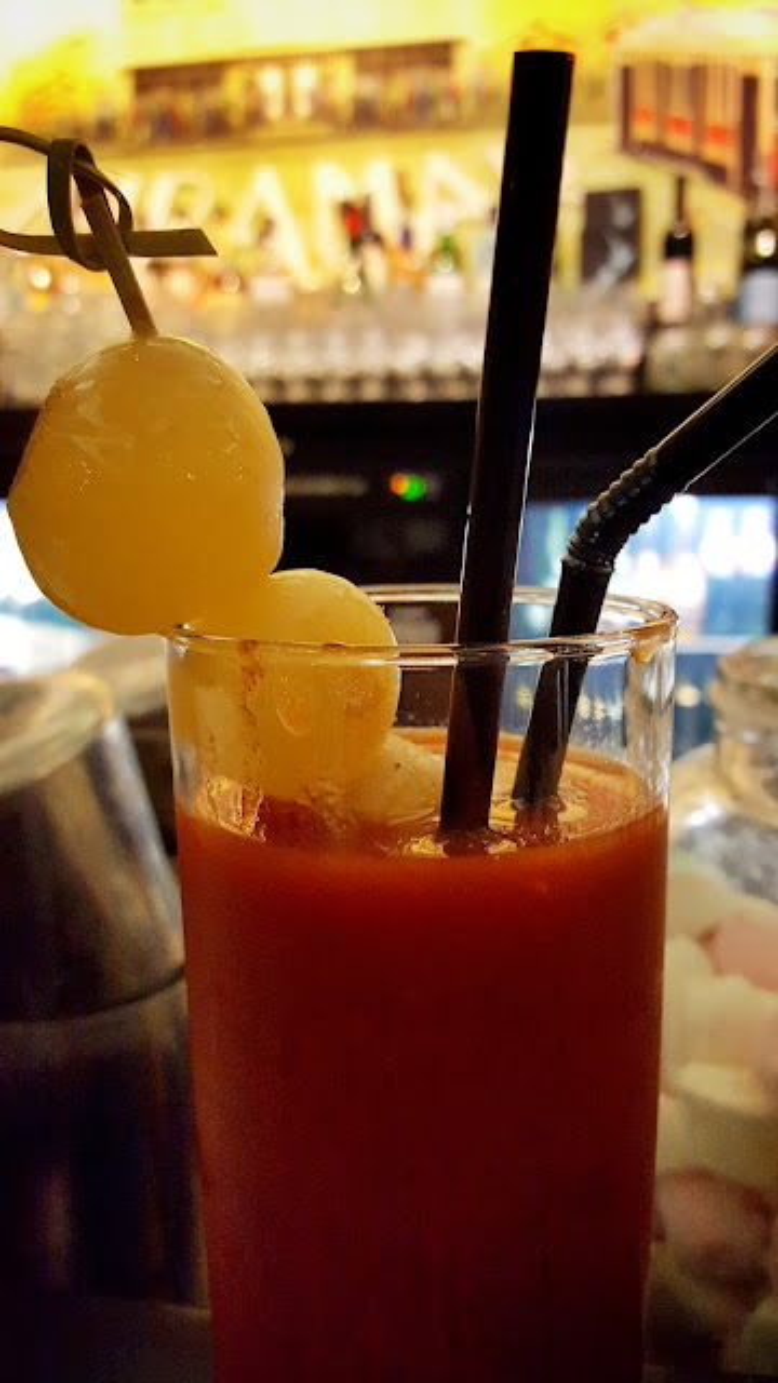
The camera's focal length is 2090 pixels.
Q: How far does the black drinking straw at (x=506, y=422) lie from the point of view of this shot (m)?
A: 0.262
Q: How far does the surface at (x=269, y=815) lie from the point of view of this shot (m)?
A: 0.277
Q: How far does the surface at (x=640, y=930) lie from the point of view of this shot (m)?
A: 0.285
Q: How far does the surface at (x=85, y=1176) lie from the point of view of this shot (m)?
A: 0.348
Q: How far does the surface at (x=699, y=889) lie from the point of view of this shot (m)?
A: 0.373
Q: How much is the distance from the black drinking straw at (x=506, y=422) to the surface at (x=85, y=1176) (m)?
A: 0.157
